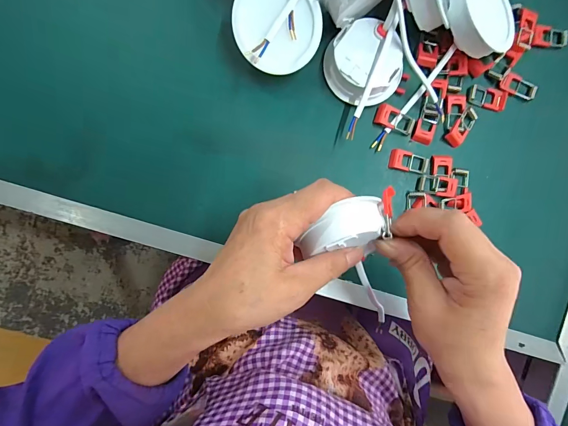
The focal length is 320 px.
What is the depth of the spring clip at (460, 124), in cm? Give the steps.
Edges: (475, 111), (448, 144)
Real size ≈ 4.1 cm
Size in the image = sqrt((475 - 448)^2 + (144 - 111)^2) = 43 px
Distance = focal length * real size / size in the image = 320 * 4.1 / 43 = 30.5 cm
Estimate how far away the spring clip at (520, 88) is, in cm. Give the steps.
Edges: (502, 78), (534, 97)
Real size ≈ 3.7 cm
Size in the image = sqrt((534 - 502)^2 + (97 - 78)^2) = 37 px
Distance = focal length * real size / size in the image = 320 * 3.7 / 37 = 32.0 cm
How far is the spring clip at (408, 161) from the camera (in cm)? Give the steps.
Edges: (389, 157), (428, 167)
Real size ≈ 3.8 cm
Size in the image = sqrt((428 - 389)^2 + (167 - 157)^2) = 40 px
Distance = focal length * real size / size in the image = 320 * 3.8 / 40 = 30.4 cm
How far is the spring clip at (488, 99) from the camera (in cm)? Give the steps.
Edges: (467, 92), (506, 103)
Real size ≈ 3.9 cm
Size in the image = sqrt((506 - 467)^2 + (103 - 92)^2) = 41 px
Distance = focal length * real size / size in the image = 320 * 3.9 / 41 = 30.4 cm
